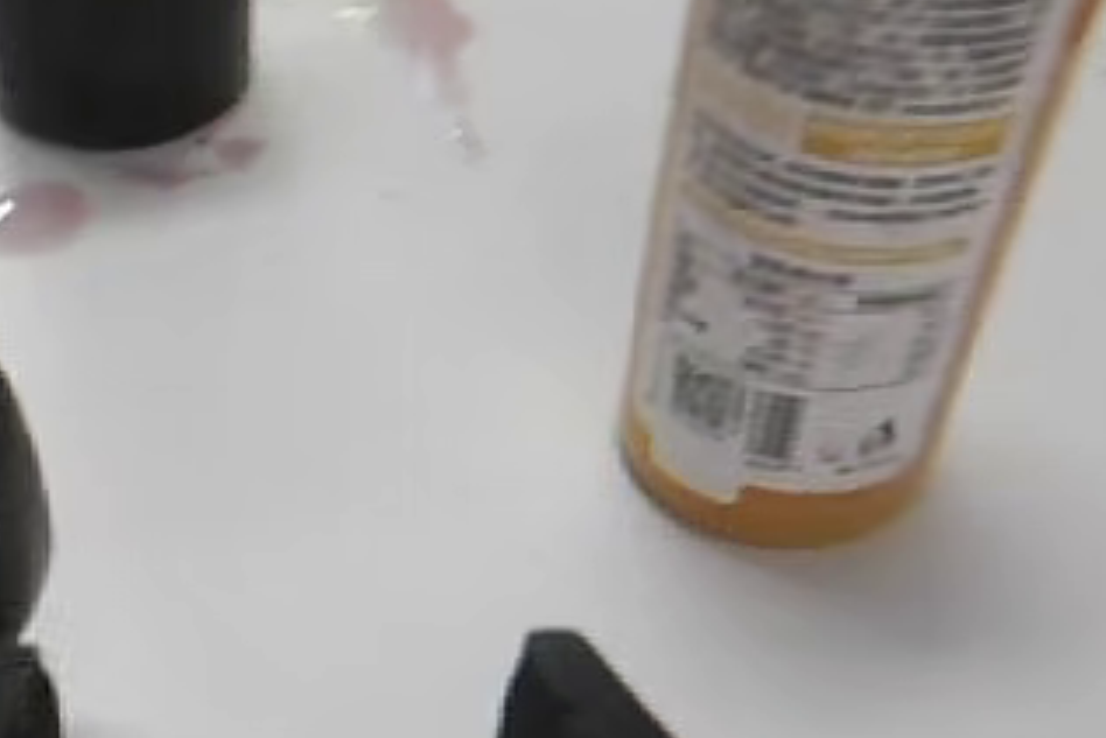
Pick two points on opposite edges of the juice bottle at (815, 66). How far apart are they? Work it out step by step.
Real size ≈ 4.7 cm
Opposite edges: (684, 40), (1054, 115)
Size in pixels = √((1054 − 684)² + (115 − 40)²) = 378 px
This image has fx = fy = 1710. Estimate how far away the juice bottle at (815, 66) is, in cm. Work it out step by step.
Depth = focal length × real size / size in pixels = 1710 × 4.7 / 378 = 21.3 cm
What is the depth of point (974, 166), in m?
0.22
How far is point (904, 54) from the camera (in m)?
0.21
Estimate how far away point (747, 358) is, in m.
0.25
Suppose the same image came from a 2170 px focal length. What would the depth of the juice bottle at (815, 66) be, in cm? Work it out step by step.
Depth = focal length × real size / size in pixels = 2170 × 4.7 / 378 = 27.0 cm
